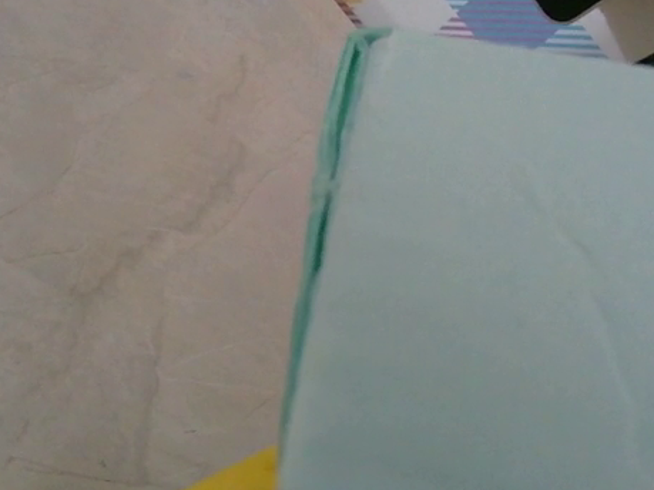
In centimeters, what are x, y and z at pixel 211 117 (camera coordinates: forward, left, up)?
(32.5, 6.6, 7.3)

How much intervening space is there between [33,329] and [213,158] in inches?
5.65

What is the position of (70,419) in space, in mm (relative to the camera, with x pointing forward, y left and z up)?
(179, 82, -56)

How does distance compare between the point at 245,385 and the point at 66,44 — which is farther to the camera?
the point at 66,44

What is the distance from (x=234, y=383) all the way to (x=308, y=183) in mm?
161

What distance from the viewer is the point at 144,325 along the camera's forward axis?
0.714 ft

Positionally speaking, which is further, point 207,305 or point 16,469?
point 207,305

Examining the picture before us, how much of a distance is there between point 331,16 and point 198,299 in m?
0.413

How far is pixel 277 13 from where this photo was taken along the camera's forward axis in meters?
0.474

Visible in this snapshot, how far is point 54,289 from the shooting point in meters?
0.201

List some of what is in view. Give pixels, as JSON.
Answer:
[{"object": "paper box", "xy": [535, 324]}]

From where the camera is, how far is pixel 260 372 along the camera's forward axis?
9.57 inches

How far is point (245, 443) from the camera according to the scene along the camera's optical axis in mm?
218

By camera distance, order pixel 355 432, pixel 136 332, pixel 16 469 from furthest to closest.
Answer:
pixel 136 332 → pixel 16 469 → pixel 355 432

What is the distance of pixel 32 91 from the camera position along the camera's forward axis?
24.4 centimetres

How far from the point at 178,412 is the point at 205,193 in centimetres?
11.8

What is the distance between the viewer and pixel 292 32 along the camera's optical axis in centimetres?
47.6

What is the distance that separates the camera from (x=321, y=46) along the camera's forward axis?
1.645 ft
